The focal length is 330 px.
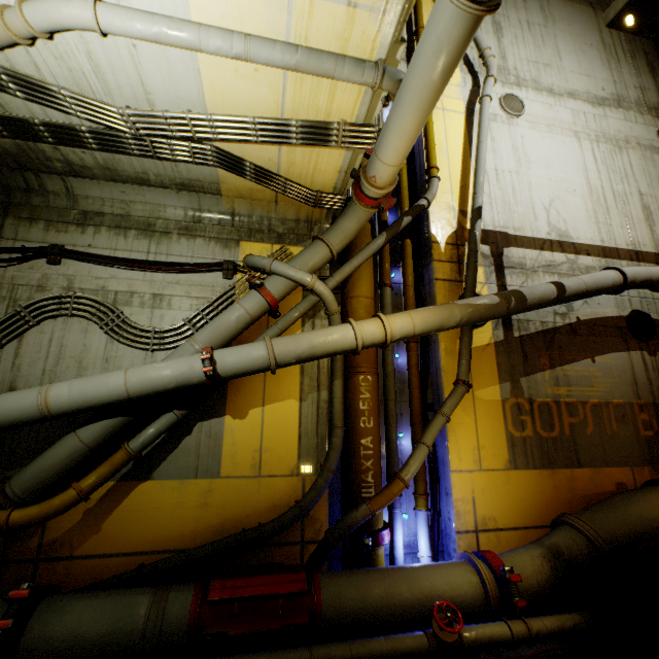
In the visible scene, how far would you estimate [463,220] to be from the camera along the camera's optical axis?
8.05 meters

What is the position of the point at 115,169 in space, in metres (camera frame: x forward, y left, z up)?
(5.79, 3.76, 2.82)

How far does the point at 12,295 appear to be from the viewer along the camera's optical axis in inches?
224

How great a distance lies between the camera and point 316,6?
3484mm

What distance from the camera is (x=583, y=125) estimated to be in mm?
9867

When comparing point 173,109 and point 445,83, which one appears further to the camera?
point 173,109

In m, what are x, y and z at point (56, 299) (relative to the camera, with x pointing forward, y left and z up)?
(5.77, 4.79, 0.53)

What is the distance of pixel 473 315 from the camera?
601cm

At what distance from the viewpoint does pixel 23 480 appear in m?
4.47

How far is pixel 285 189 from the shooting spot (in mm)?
6133

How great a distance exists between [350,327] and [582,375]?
19.6 ft

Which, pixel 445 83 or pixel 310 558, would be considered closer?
pixel 445 83

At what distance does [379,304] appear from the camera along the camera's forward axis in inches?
296

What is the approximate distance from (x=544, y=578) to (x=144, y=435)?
641cm

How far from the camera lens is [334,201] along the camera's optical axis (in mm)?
6430

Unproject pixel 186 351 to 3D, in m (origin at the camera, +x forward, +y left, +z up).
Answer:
(5.31, 2.30, -0.36)

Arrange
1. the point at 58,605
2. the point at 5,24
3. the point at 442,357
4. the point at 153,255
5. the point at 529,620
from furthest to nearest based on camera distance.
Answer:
the point at 442,357 > the point at 153,255 > the point at 529,620 > the point at 58,605 > the point at 5,24

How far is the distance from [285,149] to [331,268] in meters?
2.75

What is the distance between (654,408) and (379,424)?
6855mm

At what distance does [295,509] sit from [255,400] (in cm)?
194

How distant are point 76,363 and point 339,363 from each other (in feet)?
14.9

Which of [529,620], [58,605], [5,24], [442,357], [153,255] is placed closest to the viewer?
[5,24]

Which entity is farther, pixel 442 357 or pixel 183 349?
pixel 442 357
